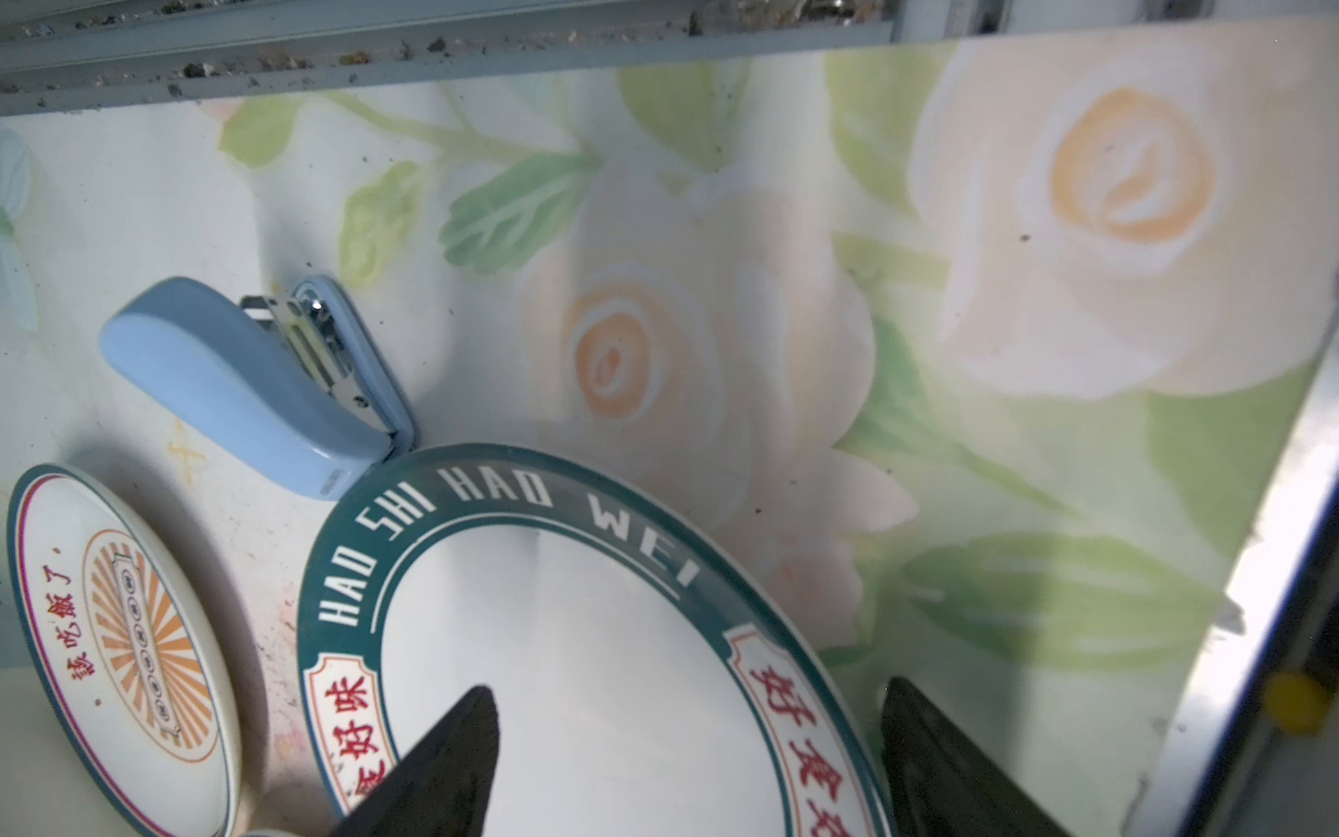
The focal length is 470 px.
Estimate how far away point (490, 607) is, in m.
0.14
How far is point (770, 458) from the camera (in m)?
0.10
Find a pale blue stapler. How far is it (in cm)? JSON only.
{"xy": [246, 384], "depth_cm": 10.9}
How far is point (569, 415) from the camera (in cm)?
11.9
